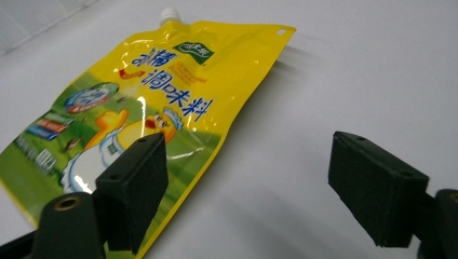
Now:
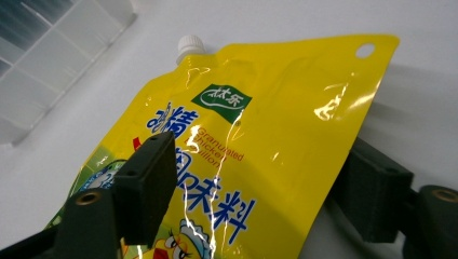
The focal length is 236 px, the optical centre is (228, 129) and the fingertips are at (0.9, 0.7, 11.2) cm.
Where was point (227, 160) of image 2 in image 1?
[195, 83]
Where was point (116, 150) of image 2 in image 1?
[102, 76]
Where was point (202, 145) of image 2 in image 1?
[180, 71]
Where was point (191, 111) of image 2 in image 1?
[172, 53]
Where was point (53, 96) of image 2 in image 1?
[20, 37]
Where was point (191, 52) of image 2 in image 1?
[172, 19]
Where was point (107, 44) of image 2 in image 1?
[83, 6]
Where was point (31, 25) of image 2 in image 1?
out of view
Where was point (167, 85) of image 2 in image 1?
[151, 38]
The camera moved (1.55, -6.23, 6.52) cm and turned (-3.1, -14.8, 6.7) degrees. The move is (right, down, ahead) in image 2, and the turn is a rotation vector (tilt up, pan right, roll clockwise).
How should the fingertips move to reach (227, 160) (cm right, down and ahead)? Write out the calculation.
In image 1: (195, 83)
Lens distortion: small
Corrected for the turn = (195, 83) rotated by (3.1, 14.8, -6.7) degrees = (250, 70)
Disparity in y = 70 - 160 = -90 px
Pixels from centre = 70 - 129 = -59 px
Depth = (focal length × move down - pixels from centre × move ahead) / disparity = (236 × (-6.23) - (-59) × 6.52) / (-90) = (-1470.28 - (-384.68)) / (-90) = -1085.6 / (-90) = 12.1 cm
Right of the camera = (x - centre x) × depth / focal length = (227 - 228) × 12.1 / 236 = -0.1 cm
Down from the camera = (y - centre y) × depth / focal length = (160 - 129) × 12.1 / 236 = 1.6 cm
Offset = (right, down, depth) - fingertips = (-0.1, 1.6, 12.1) - (0.9, 0.7, 11.2) = (-1.0, 0.9, 0.9) cm
If I closed now, would that point be between the fingertips? maybe
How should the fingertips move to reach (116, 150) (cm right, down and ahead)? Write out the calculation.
In image 1: (102, 76)
Lens distortion: small
Corrected for the turn = (102, 76) rotated by (3.1, 14.8, -6.7) degrees = (166, 79)
Disparity in y = 79 - 150 = -71 px
Pixels from centre = 79 - 129 = -50 px
Depth = (focal length × move down - pixels from centre × move ahead) / disparity = (236 × (-6.23) - (-50) × 6.52) / (-71) = (-1470.28 - (-326)) / (-71) = -1144.28 / (-71) = 16.1 cm
Right of the camera = (x - centre x) × depth / focal length = (116 - 228) × 16.1 / 236 = -7.6 cm
Down from the camera = (y - centre y) × depth / focal length = (150 - 129) × 16.1 / 236 = 1.4 cm
Offset = (right, down, depth) - fingertips = (-7.6, 1.4, 16.1) - (0.9, 0.7, 11.2) = (-8.5, 0.7, 4.9) cm
If I closed now, would that point be between the fingertips? no
